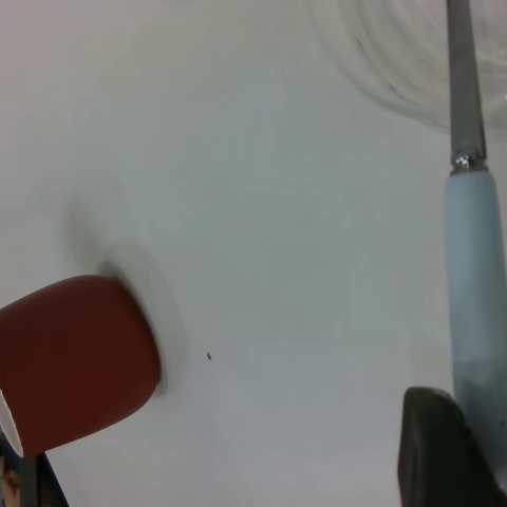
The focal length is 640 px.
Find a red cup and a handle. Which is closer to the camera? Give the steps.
Red cup: pixel (67, 361), depth ≈ 34.6 cm
Handle: pixel (487, 370), depth ≈ 11.8 cm
Compare the depths: 11.8 < 34.6
Answer: handle
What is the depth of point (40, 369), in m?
0.339
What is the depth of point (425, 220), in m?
0.175
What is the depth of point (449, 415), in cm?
10.9
